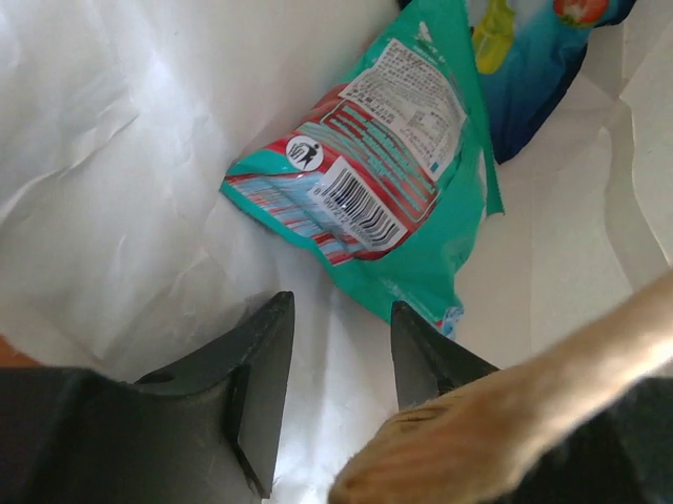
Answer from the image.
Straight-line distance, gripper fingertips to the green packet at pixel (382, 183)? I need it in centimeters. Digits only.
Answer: 4.7
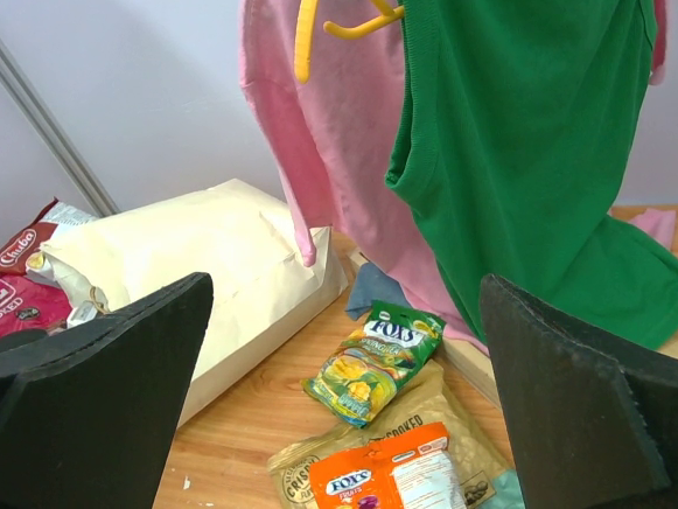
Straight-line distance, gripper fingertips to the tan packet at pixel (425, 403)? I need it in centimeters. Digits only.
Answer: 36.3
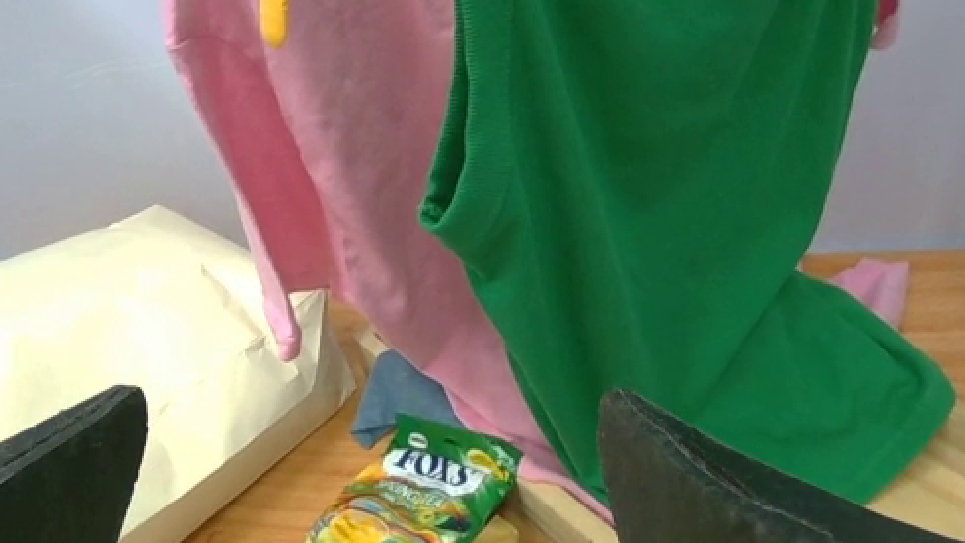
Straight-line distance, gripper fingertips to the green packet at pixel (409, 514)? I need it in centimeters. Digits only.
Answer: 38.3
